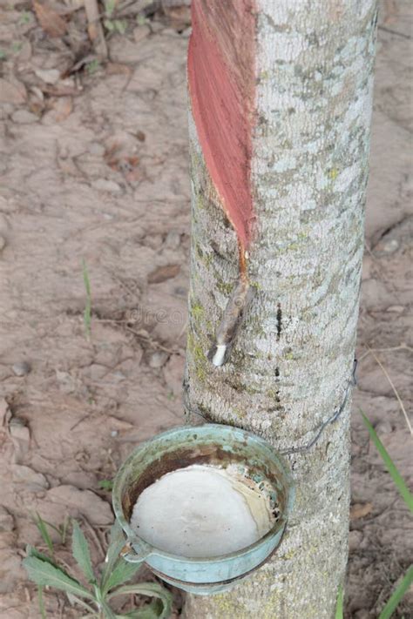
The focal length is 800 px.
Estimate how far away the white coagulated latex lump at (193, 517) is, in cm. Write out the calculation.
Endpoints: (130, 519), (274, 518)
True span ≈ 26.2 cm
Span in the image = √((274 − 130)² + (519 − 518)²) = 144 px
Distance = focal length × true span ÷ span in the image = 800 × 26.2 ÷ 144 = 145.6 cm
